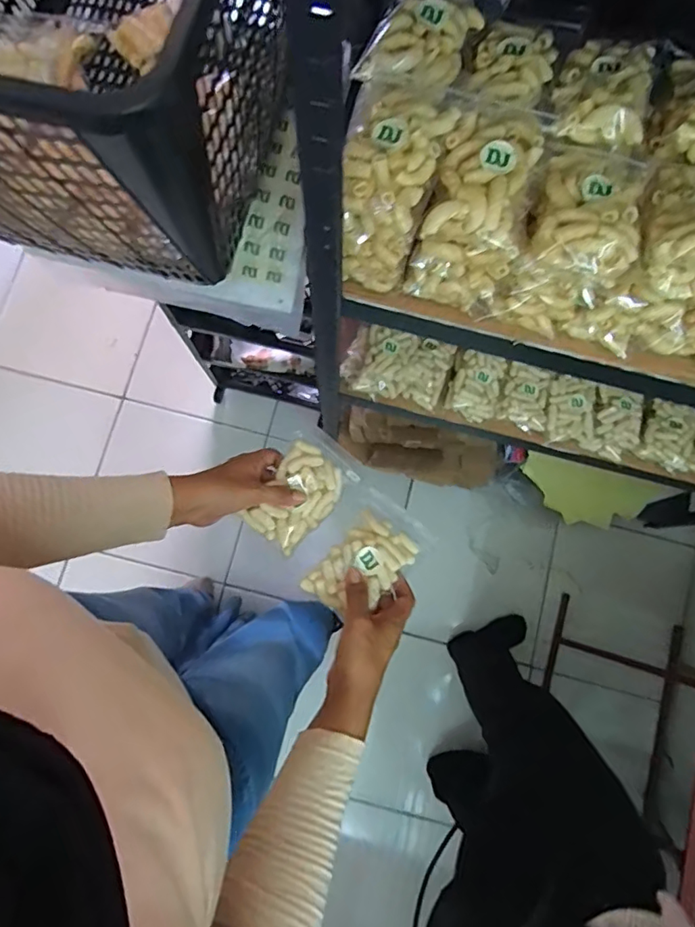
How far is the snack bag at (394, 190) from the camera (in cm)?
50.5
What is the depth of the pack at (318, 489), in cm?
60.4
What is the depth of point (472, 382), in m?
0.881
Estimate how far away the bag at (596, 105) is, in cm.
46.7
